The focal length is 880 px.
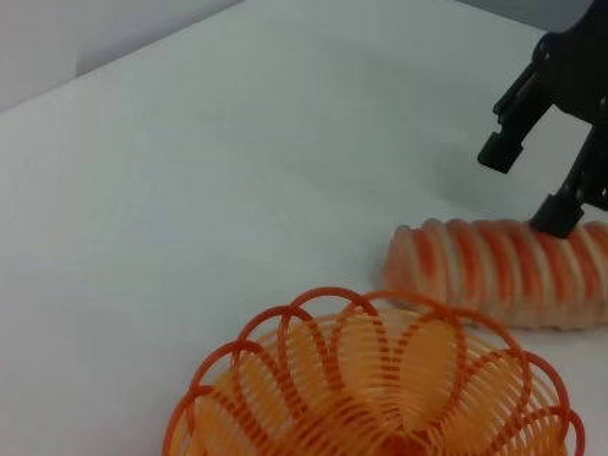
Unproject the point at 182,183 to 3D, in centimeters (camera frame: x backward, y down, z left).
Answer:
(-52.2, -2.6, 7.2)

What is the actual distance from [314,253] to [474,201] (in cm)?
12.9

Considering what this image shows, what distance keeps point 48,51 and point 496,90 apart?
13.69 inches

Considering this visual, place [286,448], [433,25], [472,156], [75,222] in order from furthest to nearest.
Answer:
[433,25], [472,156], [75,222], [286,448]

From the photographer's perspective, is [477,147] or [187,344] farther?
[477,147]

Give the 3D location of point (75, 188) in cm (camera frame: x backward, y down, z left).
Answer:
(-50.0, -2.3, 13.1)

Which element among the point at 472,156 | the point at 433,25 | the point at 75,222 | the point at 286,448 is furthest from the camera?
the point at 433,25

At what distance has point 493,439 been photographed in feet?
1.26

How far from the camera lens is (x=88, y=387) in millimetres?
386

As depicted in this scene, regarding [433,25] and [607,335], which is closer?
[607,335]

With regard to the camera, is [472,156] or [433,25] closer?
[472,156]

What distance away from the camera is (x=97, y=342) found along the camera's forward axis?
0.41m

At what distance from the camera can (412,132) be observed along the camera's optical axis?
2.052 feet

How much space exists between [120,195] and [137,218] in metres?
0.02

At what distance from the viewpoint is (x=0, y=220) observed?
1.526ft

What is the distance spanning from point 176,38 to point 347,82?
5.37 inches

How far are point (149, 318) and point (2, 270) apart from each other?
7.9 cm

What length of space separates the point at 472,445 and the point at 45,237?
0.24 meters

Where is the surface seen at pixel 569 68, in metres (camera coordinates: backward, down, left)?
(-0.427, -0.076, -0.125)

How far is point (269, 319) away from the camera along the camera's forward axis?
1.406 ft

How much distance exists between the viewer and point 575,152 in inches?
25.23

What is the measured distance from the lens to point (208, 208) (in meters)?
0.51

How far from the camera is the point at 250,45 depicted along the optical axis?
696 mm
